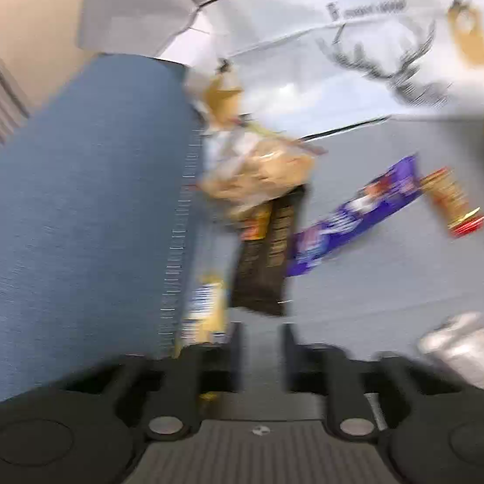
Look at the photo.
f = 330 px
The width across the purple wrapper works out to 0.02 m.
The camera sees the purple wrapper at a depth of 0.18 m.
